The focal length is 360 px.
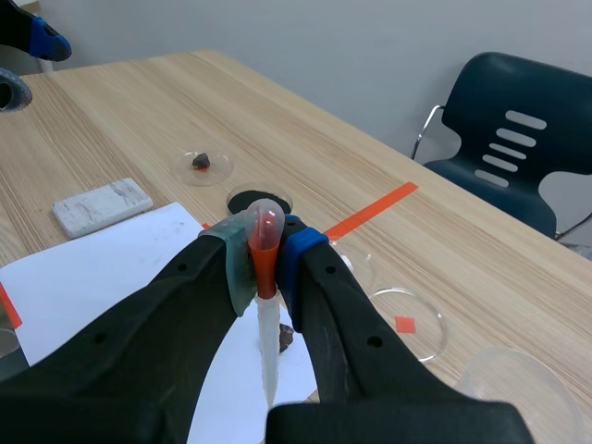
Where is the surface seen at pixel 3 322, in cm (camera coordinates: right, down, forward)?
(-28.1, 9.6, 33.5)

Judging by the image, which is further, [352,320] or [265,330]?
[265,330]

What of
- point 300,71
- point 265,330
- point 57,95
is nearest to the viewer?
point 265,330

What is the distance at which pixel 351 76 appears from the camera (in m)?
1.174

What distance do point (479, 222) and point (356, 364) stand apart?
54.9cm

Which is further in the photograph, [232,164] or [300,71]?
[300,71]

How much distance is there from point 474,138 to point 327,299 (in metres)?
1.228

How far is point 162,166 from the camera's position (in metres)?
0.546

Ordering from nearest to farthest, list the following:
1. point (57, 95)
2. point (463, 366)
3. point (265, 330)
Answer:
point (265, 330) < point (463, 366) < point (57, 95)

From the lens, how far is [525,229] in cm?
54.5

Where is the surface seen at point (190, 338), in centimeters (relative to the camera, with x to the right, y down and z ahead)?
(-2.6, 2.7, 8.3)

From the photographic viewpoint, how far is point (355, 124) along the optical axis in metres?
1.279

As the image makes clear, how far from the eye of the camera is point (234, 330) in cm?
36.0

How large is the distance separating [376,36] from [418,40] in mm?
125

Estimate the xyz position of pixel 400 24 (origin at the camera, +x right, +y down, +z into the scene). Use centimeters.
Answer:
(28.5, -56.8, 104.1)

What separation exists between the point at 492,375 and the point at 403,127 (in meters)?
1.011

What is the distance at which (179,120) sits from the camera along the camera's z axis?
2.144ft

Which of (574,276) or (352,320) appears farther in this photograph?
(574,276)

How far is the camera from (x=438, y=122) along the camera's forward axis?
3.960 feet

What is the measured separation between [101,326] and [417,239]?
0.475 meters

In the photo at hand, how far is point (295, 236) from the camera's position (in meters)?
0.104

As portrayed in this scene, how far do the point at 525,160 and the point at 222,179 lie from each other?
1002mm

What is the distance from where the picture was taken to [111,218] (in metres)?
0.436
